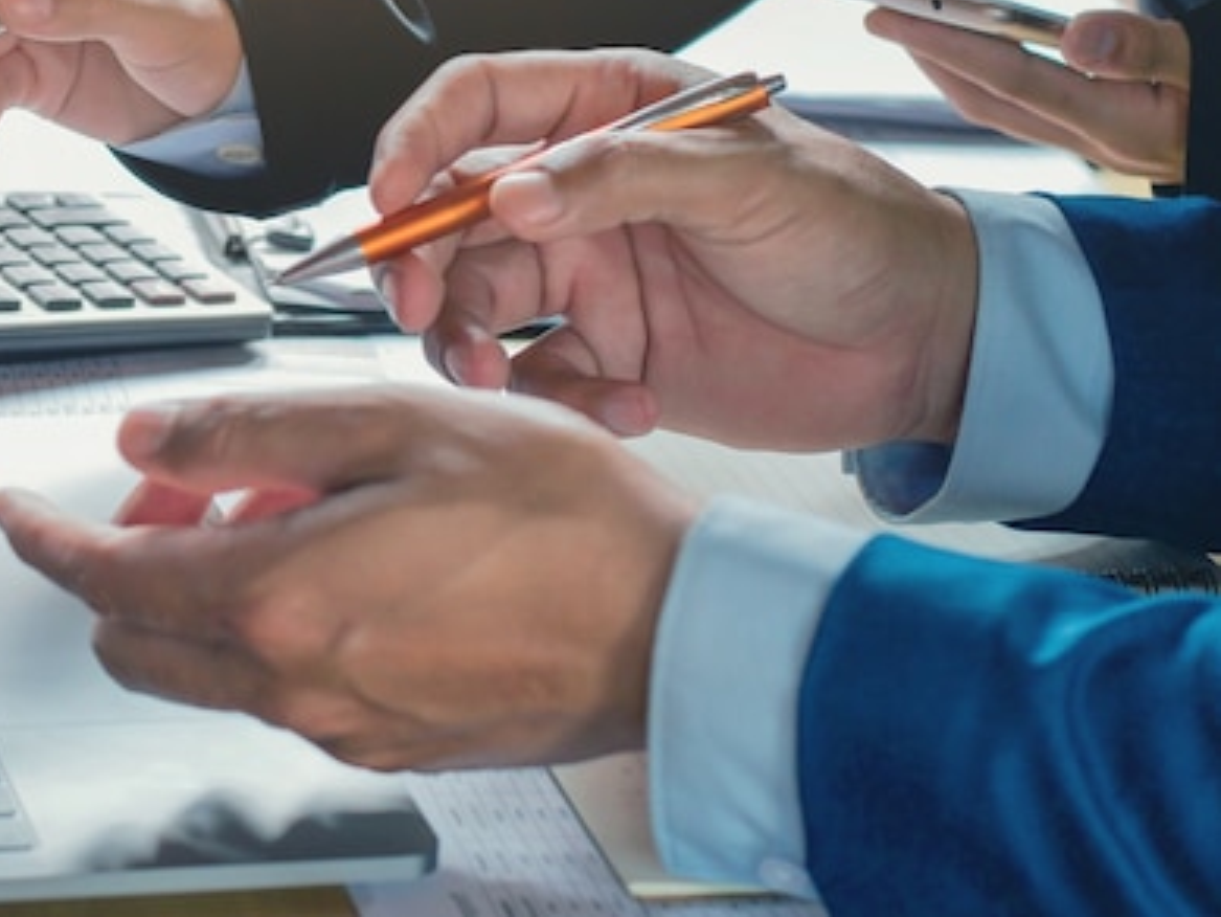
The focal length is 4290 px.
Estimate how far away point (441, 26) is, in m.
1.265
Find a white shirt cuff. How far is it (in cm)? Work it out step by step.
Location: (739, 692)
Edge pixels: (717, 877), (761, 504)
Span in the image = sqrt((761 - 717)^2 + (877 - 504)^2) = 376 px
Physical span ≈ 7.8 cm
Distance from the camera = focal length * physical span / span in the image = 4290 * 7.8 / 376 = 89.0 cm
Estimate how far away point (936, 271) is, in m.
1.103
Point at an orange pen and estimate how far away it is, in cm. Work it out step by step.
Location: (478, 193)
Edge pixels: (277, 281), (779, 80)
Span in the image = sqrt((779 - 277)^2 + (281 - 80)^2) = 541 px
Physical span ≈ 13.1 cm
Distance from the camera = focal length * physical span / span in the image = 4290 * 13.1 / 541 = 103.9 cm
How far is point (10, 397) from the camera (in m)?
1.121
